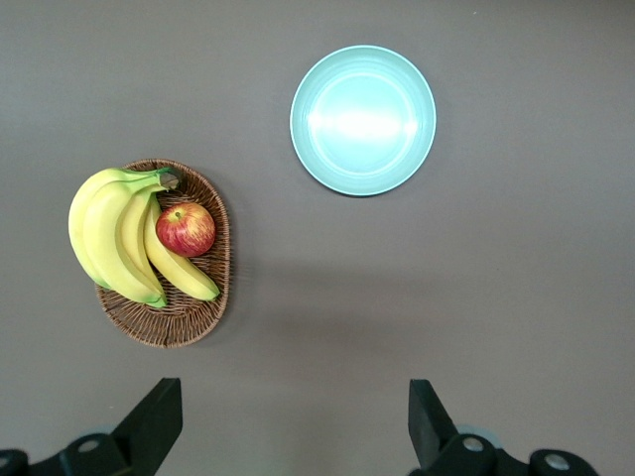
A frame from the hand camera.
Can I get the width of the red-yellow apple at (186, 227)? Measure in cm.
7.7 centimeters.

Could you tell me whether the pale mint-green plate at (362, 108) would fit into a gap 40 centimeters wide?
Yes.

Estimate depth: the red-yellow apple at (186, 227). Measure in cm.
50.9 centimeters.

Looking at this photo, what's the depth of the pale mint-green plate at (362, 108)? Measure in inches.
21.1 inches.

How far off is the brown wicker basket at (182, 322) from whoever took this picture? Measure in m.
0.593 meters.

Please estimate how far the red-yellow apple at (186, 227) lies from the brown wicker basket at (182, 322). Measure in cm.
17.0 centimeters.

